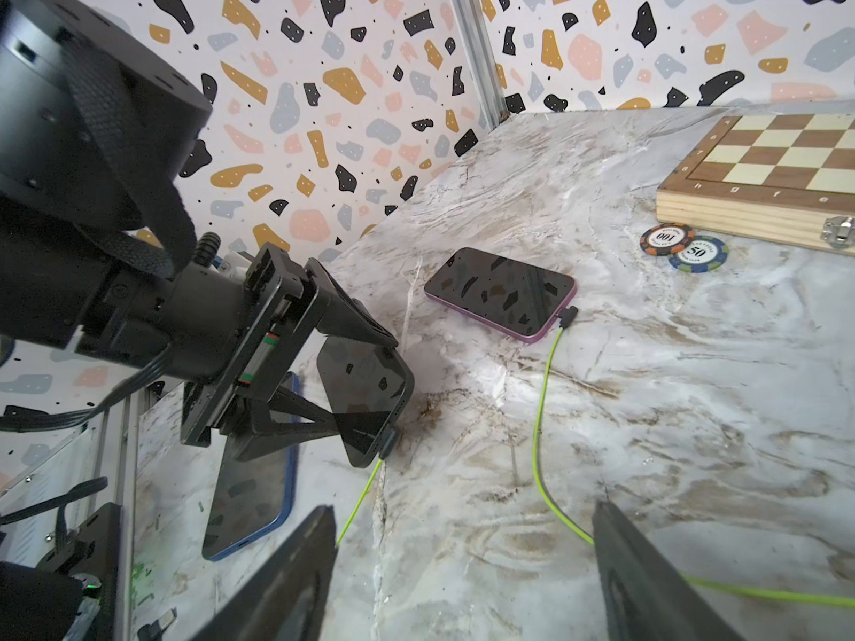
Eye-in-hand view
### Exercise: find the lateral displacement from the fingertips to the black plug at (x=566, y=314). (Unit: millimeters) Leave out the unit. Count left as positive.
-79

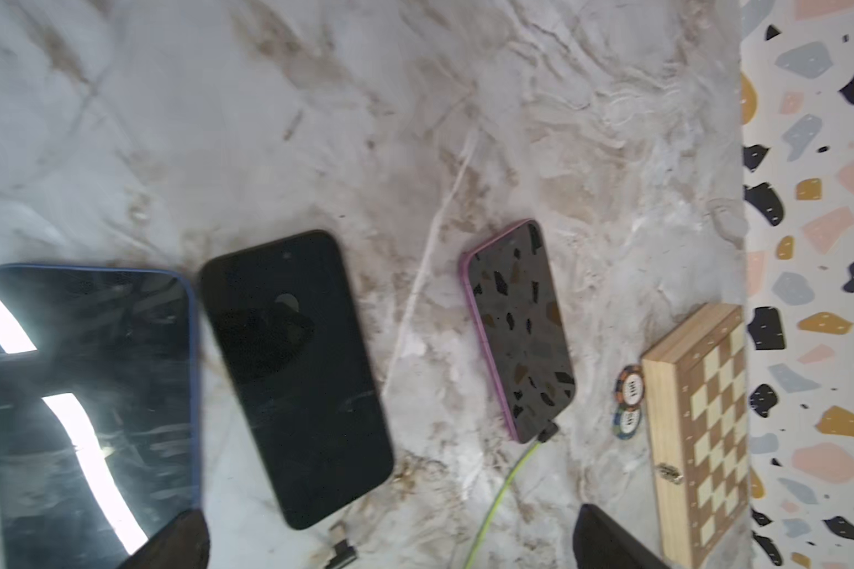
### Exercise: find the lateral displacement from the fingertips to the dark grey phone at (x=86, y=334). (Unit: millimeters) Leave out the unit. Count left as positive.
124

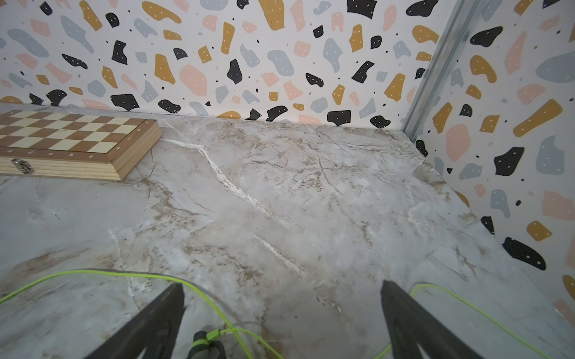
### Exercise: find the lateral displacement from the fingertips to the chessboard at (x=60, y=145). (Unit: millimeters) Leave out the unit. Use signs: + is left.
309

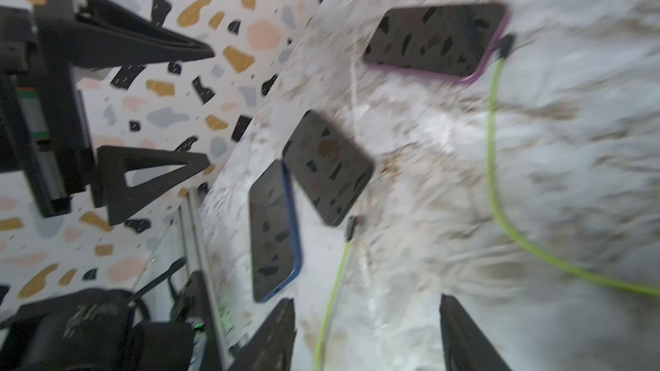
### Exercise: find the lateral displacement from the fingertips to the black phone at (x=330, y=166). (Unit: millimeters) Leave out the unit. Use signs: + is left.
40

